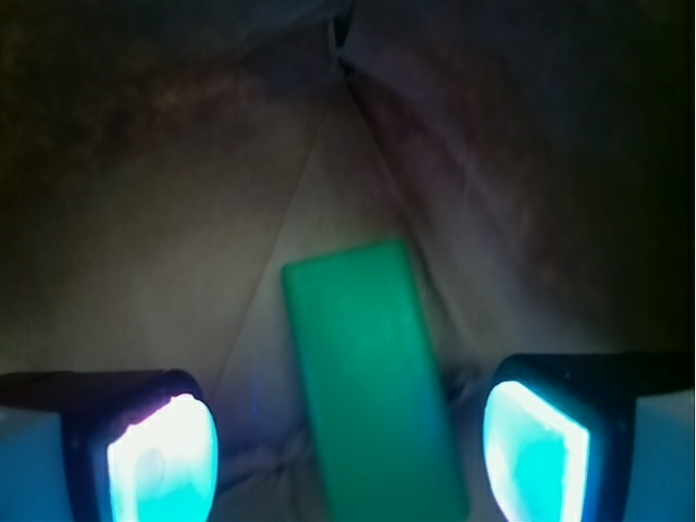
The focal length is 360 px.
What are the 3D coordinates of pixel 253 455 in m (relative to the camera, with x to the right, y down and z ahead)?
(-0.019, 0.048, 0.089)

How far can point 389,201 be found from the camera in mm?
101

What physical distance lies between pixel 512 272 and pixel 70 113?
12.5 cm

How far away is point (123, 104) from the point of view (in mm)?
95

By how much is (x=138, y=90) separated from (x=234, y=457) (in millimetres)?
101

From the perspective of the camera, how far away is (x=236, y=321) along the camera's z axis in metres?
0.096

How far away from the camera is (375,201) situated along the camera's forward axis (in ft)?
0.334

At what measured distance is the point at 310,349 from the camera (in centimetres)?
7.9

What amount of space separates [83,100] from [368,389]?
104mm

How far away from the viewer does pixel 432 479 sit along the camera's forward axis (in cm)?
7.5

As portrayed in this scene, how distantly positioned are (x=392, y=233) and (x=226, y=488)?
3.12 inches

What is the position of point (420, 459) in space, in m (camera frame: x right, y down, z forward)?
(0.019, 0.042, 0.075)

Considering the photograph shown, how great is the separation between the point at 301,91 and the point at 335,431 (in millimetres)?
93

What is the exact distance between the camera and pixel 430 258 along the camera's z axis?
0.097 metres

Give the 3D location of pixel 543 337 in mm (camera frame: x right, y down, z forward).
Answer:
(54, 18, 89)

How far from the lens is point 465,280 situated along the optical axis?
3.72 inches

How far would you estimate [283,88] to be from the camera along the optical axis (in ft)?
0.346

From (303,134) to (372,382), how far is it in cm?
7.3
